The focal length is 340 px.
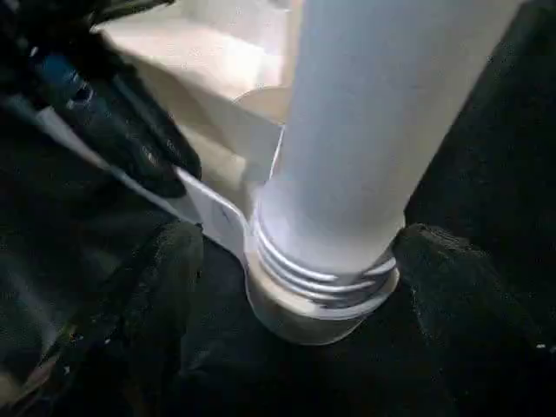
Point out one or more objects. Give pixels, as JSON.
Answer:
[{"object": "table leg", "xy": [374, 129]}]

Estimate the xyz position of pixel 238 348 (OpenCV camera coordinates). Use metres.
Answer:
(-0.019, 0.064, 0.159)

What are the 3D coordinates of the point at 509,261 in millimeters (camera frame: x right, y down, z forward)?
(138, 29, 202)

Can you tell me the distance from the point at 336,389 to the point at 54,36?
191 millimetres

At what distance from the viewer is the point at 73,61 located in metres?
0.138

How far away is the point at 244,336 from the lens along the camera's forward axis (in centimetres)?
16.3

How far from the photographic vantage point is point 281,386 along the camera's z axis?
152 mm

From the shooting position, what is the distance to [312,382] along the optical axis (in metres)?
0.154

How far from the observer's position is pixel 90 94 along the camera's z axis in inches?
5.43

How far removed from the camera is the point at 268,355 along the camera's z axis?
15.9 cm

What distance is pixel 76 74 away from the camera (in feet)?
0.450

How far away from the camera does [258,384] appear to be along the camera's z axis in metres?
0.152
